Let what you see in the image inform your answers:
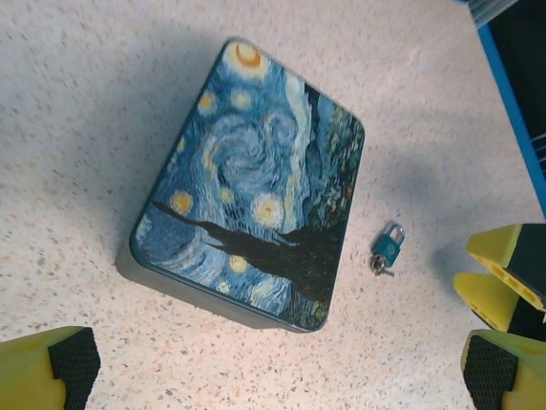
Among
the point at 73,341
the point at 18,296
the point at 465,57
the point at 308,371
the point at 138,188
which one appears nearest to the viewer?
the point at 73,341

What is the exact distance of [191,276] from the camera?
0.198m

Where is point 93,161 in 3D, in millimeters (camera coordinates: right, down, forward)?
(-128, -31, 264)

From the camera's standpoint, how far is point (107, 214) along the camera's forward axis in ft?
0.848

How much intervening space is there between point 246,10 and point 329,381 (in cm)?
36.1

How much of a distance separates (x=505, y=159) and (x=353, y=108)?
0.948 feet

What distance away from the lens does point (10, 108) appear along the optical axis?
0.248 meters

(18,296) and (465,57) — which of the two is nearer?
(18,296)

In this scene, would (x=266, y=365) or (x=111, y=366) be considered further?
(x=266, y=365)

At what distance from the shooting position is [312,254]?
9.46 inches

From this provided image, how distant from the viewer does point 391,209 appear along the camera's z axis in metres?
0.398

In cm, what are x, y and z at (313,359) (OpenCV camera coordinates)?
(3.3, 12.7, 30.2)

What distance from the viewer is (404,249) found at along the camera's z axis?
39.0cm

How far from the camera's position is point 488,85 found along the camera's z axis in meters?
0.588

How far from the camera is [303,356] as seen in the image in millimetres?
299

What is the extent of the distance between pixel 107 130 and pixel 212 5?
17.4cm

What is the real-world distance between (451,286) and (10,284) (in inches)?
15.95

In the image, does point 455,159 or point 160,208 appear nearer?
point 160,208

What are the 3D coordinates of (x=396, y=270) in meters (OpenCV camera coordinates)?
(0.126, 0.067, 0.376)

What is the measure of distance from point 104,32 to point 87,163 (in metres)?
0.114

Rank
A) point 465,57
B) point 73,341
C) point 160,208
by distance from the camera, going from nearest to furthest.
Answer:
point 73,341 < point 160,208 < point 465,57

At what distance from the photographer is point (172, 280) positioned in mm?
197

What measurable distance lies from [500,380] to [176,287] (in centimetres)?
17.2
